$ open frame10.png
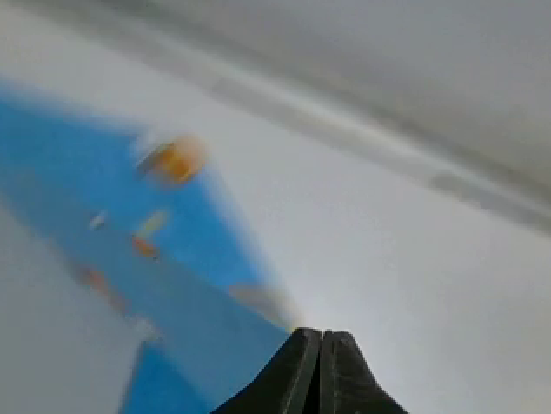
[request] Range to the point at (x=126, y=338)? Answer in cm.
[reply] 42.4
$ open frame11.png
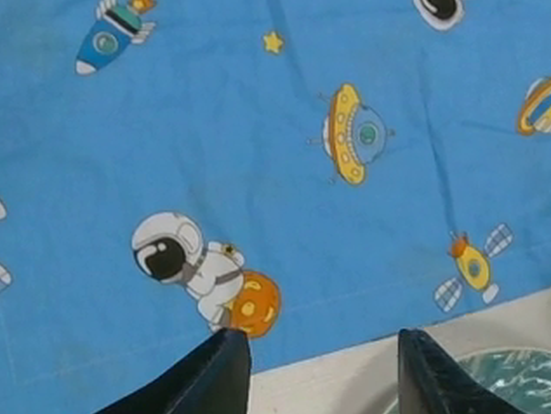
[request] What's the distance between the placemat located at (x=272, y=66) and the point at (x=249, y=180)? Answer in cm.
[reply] 6.4
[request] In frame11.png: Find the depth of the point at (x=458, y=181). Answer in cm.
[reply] 41.4
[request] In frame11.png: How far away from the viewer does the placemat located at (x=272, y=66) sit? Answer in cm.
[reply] 38.3
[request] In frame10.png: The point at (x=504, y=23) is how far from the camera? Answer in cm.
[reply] 38.5
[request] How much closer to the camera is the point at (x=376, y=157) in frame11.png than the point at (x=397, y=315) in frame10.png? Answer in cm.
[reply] 11.4
